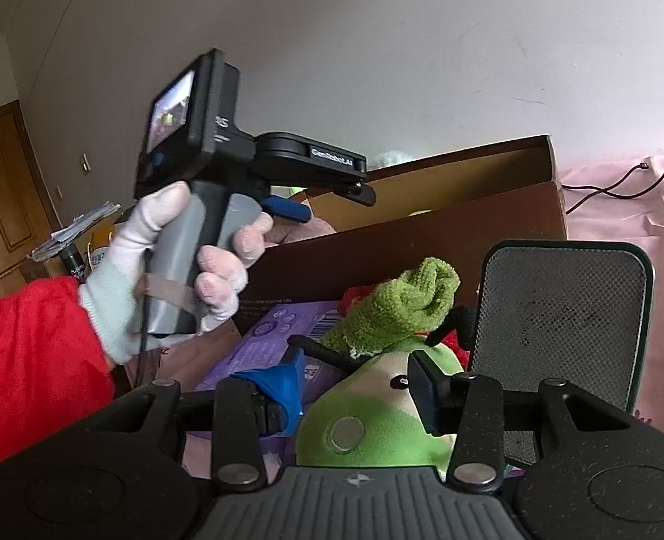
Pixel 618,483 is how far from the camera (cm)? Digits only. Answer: 4.5
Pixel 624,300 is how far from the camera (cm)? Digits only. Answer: 10.2
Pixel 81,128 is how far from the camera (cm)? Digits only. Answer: 141.5
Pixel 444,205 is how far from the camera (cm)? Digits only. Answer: 45.1
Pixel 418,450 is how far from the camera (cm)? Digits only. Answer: 14.4
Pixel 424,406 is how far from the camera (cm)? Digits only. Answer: 10.5
